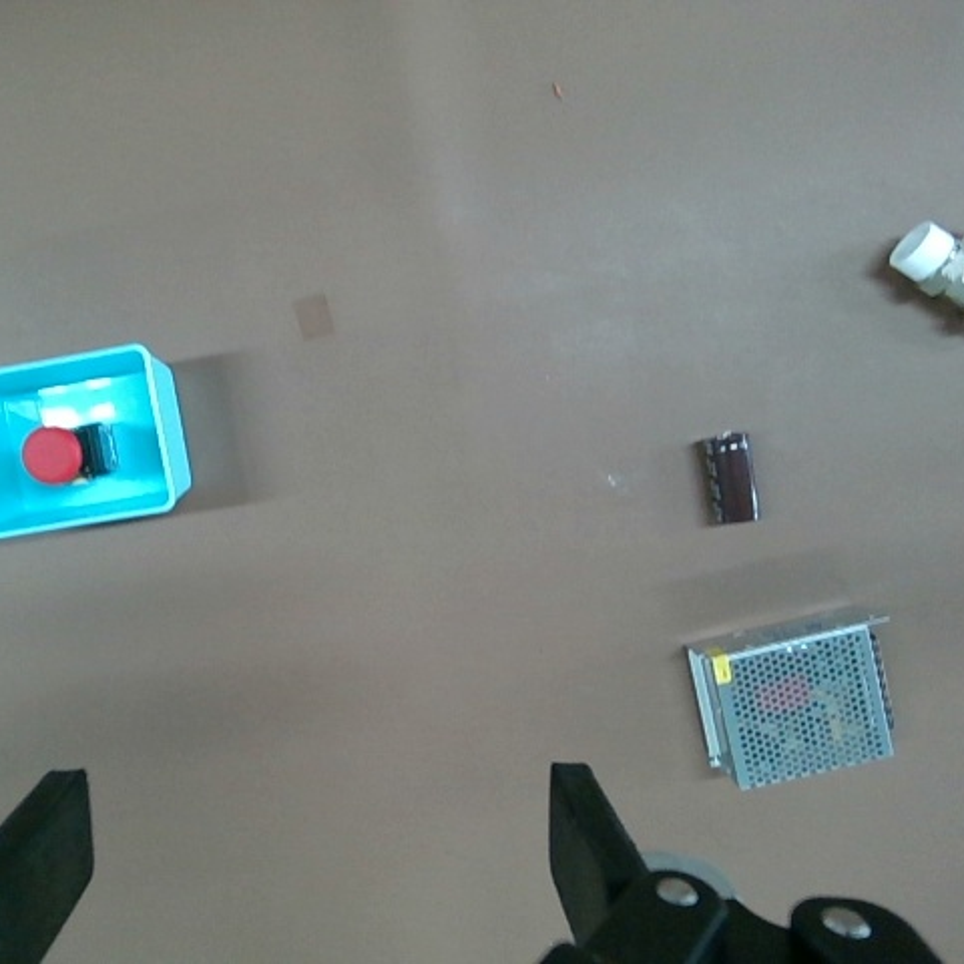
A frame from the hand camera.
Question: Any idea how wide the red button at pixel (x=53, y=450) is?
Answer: 1.5 inches

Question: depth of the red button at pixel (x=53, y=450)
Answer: 19.6 inches

